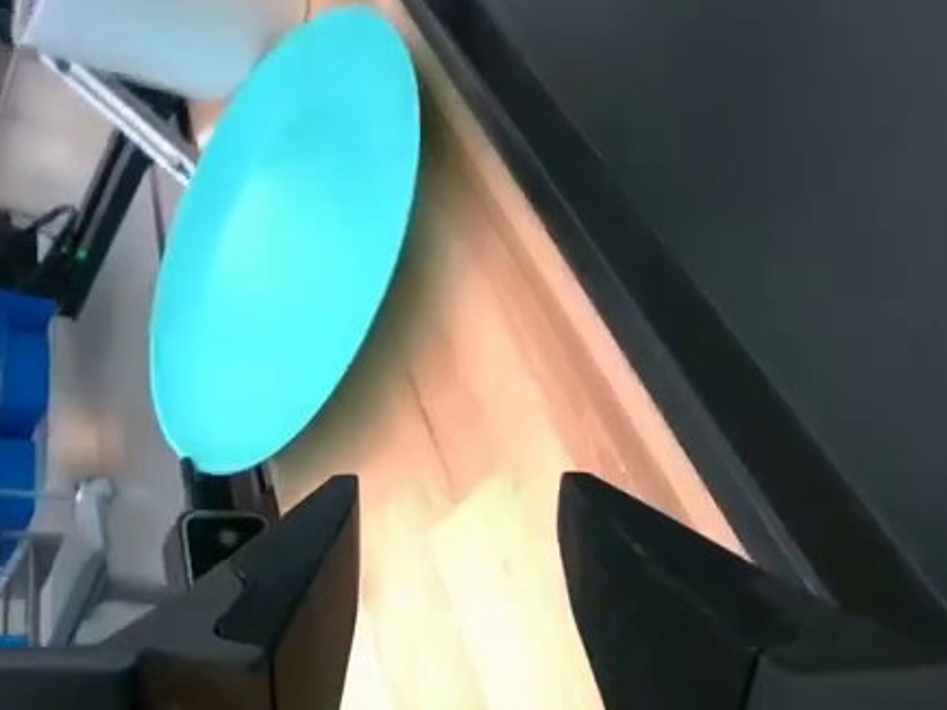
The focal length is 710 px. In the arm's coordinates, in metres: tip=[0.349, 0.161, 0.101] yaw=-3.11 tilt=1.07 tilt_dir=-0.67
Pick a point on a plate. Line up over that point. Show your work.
Plate: at (286, 238)
Going straight down, the gripper lands at: (746, 518)
Offset right in the picture ≈ -0.245 m
Offset up in the picture ≈ 0.164 m
Picture right, in the arm's axes = (cos(yaw), sin(yaw)) = (cos(-3.11), sin(-3.11)) = (-1.000, -0.032)
Picture up, in the arm's axes = (-sin(yaw), cos(yaw)) = (0.032, -1.000)
Move = offset right × picture right + offset up × picture up = -0.245 × (-1.000, -0.032) + 0.164 × (0.032, -1.000) = (0.250, -0.156) m
Target = tip + move = (0.349, 0.161) + (0.250, -0.156) = (0.599, 0.005) m
Length of the move = √(0.250² + (-0.156)²) = 0.295 m
Already lined up (within 0.02 m)? 0.295 ≥ 0.02, so no
